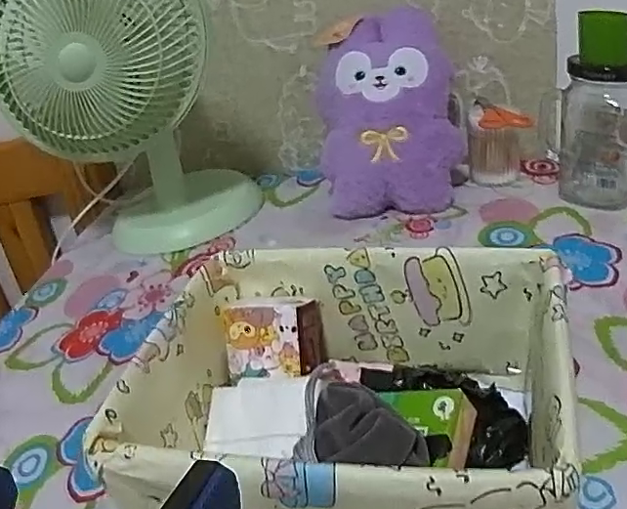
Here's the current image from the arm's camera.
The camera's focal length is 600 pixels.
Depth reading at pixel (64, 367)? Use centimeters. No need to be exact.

It's roughly 46cm from the lens.

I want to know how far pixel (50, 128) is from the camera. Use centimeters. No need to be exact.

It's about 51cm away.

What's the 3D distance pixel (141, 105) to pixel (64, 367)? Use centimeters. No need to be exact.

Straight line: 23cm.

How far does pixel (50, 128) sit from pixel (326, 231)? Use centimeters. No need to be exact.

Roughly 28cm.

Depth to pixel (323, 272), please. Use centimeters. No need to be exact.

Maybe 33cm.

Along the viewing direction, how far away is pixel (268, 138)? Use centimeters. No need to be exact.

Depth: 72cm.

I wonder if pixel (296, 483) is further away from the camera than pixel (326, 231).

no

